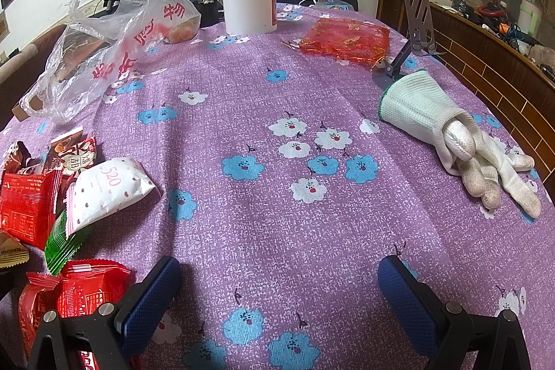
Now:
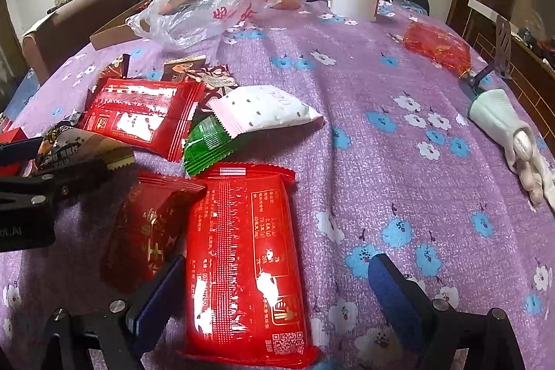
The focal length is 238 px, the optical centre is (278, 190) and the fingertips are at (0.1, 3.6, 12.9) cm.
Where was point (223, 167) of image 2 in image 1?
[73, 265]
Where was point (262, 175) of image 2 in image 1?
[96, 273]
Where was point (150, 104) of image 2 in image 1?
[28, 200]
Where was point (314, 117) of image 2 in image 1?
[147, 191]
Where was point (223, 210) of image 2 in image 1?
[71, 311]
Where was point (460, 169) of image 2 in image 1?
[360, 203]
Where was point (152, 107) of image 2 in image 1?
[29, 204]
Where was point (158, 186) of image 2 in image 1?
[37, 284]
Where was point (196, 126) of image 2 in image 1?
[55, 221]
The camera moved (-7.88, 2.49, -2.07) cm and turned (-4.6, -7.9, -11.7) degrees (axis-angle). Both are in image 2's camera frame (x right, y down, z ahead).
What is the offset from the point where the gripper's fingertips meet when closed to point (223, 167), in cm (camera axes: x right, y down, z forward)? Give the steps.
In image 1: (73, 265)
Lens distortion: too large to triangulate
Depth ≈ 13.2 cm
Right of the camera = (x - centre x) * depth / focal length = (223 - 278) * 13.2 / 238 = -3.1 cm
Down from the camera = (y - centre y) * depth / focal length = (167 - 190) * 13.2 / 238 = -1.3 cm
Offset = (right, down, depth) - fingertips = (-3.1, -1.3, 13.2) - (0.1, 3.6, 12.9) = (-3.2, -4.9, 0.3) cm
Between the fingers? no
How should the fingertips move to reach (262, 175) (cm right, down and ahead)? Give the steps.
In image 1: (96, 273)
Lens distortion: too large to triangulate
Depth ≈ 12.6 cm
Right of the camera = (x - centre x) * depth / focal length = (262 - 278) * 12.6 / 238 = -0.8 cm
Down from the camera = (y - centre y) * depth / focal length = (175 - 190) * 12.6 / 238 = -0.8 cm
Offset = (right, down, depth) - fingertips = (-0.8, -0.8, 12.6) - (0.1, 3.6, 12.9) = (-0.9, -4.4, -0.3) cm
Between the fingers? no
